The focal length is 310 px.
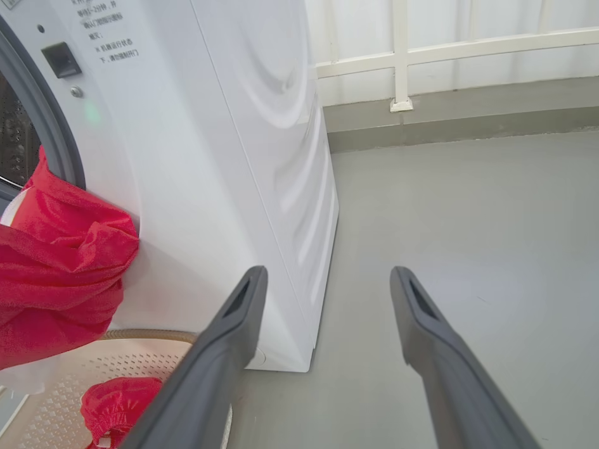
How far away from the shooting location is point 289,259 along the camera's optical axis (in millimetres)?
411

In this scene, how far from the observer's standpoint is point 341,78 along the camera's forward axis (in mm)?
1182

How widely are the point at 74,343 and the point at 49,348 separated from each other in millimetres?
22

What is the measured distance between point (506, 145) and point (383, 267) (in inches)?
24.44

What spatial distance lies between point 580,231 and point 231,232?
0.71m

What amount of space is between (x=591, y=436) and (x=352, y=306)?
386 millimetres

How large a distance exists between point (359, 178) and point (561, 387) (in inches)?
27.55

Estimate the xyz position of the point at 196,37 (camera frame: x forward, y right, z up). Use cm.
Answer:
(24.0, -7.4, 13.6)

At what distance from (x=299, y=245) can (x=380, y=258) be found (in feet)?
0.91

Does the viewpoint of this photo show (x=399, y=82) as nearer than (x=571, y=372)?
No

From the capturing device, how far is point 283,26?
434mm

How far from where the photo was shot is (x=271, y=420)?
456 mm

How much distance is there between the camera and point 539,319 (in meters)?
0.48

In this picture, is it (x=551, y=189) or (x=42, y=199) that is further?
(x=551, y=189)

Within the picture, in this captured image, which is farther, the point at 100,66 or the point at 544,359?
the point at 544,359

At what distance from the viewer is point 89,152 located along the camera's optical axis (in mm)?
298

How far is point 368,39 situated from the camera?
1.06 meters

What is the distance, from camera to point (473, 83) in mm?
1137

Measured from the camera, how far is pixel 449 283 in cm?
58.1

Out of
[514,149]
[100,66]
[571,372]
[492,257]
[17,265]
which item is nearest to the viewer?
[100,66]

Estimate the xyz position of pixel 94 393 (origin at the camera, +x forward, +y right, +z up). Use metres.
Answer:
(0.427, -0.288, -0.237)

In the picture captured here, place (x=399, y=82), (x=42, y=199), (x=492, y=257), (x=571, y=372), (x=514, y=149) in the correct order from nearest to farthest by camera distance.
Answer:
(x=42, y=199), (x=571, y=372), (x=492, y=257), (x=514, y=149), (x=399, y=82)

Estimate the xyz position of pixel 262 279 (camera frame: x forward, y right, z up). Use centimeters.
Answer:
(10.1, -1.2, -1.8)
